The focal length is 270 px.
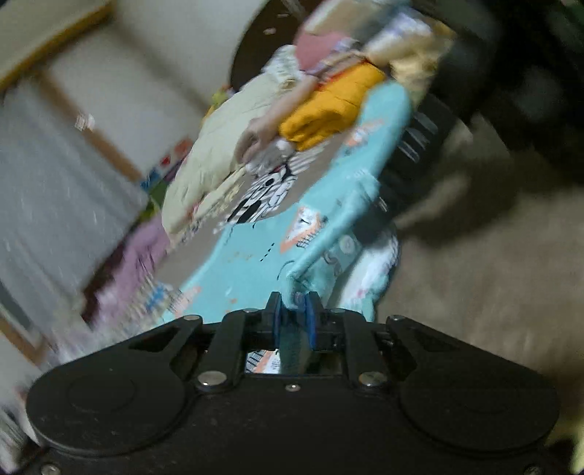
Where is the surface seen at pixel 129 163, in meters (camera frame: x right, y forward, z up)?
(-1.098, 1.531, 0.479)

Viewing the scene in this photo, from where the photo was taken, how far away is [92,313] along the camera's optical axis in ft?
3.330

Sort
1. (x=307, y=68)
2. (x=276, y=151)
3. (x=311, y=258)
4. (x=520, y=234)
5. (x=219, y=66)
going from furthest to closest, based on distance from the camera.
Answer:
1. (x=219, y=66)
2. (x=307, y=68)
3. (x=276, y=151)
4. (x=311, y=258)
5. (x=520, y=234)

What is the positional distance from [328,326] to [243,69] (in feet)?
5.259

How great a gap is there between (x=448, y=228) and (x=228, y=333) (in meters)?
0.133

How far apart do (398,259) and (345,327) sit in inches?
3.20

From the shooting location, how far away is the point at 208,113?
162.5cm

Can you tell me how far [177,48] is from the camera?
146.1 centimetres

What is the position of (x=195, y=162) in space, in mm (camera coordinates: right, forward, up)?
(-393, 1009, 288)

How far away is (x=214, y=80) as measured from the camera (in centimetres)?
159.2

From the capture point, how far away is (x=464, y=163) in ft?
0.548

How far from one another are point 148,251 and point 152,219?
237 millimetres

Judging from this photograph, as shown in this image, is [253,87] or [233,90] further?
[233,90]

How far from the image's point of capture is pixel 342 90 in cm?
42.7

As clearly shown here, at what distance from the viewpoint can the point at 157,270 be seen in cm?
91.6

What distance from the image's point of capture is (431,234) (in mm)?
150

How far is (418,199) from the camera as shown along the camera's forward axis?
18.0cm

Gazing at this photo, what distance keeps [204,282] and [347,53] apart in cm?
52.6

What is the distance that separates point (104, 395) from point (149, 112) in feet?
6.879

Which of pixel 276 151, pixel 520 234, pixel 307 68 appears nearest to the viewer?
pixel 520 234

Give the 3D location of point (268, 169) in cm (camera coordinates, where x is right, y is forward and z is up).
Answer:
(-6.1, 64.3, 15.7)

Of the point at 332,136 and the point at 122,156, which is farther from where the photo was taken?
the point at 122,156

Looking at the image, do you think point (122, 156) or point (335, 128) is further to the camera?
point (122, 156)
